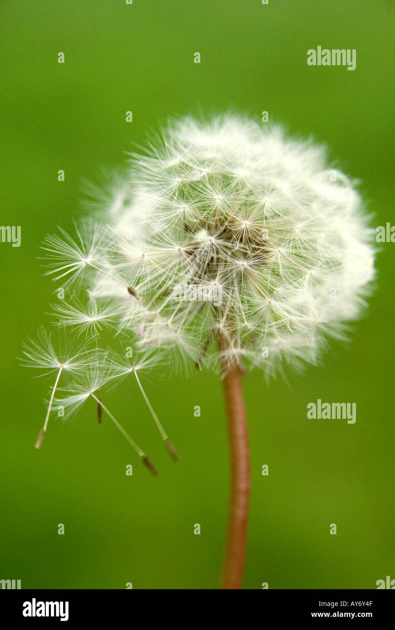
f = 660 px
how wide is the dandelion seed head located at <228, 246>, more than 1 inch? yes
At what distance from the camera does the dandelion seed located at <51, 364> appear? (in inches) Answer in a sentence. The dandelion seed located at <51, 364> lies at roughly 3 inches from the camera.
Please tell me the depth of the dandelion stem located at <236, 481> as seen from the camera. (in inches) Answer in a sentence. The dandelion stem located at <236, 481> sits 3 inches from the camera.
